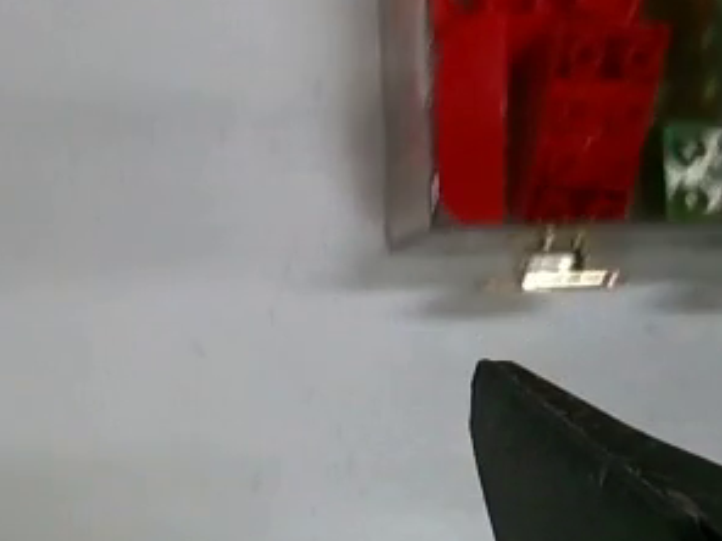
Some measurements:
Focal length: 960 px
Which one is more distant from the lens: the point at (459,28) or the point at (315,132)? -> point at (315,132)
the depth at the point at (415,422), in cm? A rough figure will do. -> 31
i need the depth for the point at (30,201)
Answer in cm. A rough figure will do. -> 29
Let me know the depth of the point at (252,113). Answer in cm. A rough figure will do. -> 30
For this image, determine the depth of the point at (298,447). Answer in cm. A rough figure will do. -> 30
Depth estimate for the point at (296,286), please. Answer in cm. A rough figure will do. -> 30
